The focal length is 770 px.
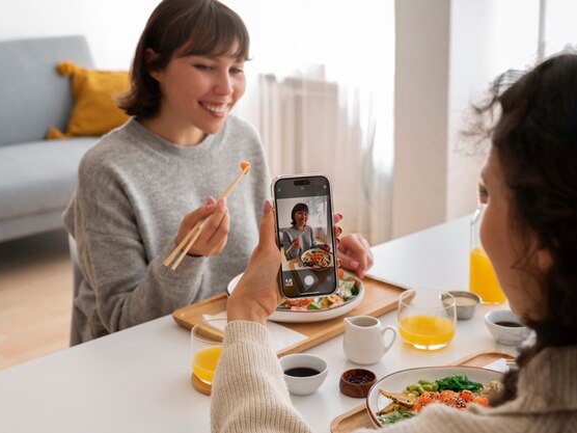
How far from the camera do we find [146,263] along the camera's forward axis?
5.80 ft

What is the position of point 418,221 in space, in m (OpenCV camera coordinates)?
(0.58, 0.02, 3.43)

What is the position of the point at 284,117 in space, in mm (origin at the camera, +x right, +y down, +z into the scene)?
(-20, -554, 4353)

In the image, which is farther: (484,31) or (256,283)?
(484,31)

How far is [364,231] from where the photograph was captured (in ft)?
12.9

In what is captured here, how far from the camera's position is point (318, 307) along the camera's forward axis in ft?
4.82

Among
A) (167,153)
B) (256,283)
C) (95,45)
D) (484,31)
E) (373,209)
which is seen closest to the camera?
(256,283)

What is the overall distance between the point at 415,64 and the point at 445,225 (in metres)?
1.33

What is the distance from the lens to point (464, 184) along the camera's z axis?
333 centimetres

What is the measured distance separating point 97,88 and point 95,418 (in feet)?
11.2

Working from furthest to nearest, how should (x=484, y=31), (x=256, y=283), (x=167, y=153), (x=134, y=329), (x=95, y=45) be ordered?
(x=95, y=45)
(x=484, y=31)
(x=167, y=153)
(x=134, y=329)
(x=256, y=283)

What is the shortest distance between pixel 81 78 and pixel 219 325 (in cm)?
334

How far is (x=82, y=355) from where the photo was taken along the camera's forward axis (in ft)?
4.49

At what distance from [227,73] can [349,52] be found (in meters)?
2.00

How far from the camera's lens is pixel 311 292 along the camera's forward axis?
1.29m

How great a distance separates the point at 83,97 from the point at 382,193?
70.4 inches

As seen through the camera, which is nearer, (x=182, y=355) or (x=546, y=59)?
(x=546, y=59)

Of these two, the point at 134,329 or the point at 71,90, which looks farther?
the point at 71,90

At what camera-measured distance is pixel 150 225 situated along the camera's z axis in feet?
5.81

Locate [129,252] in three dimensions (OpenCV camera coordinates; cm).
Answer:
(-35, 8, 170)

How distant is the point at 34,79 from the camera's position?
14.2 ft

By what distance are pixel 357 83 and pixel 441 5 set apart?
0.76 meters

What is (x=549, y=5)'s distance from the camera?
9.81 ft
